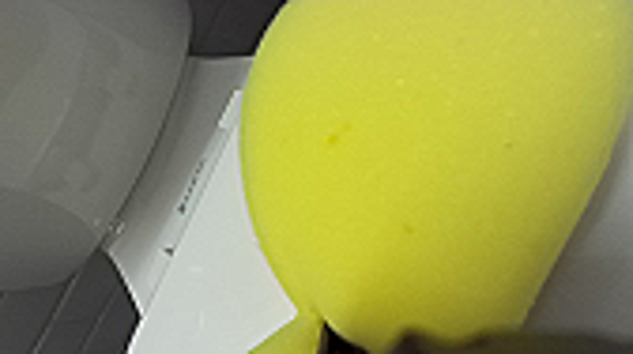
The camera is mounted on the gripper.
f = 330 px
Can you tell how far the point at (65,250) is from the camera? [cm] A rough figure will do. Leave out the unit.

30

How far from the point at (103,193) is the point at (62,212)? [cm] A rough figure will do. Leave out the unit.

3

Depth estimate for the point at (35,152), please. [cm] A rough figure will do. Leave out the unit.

26

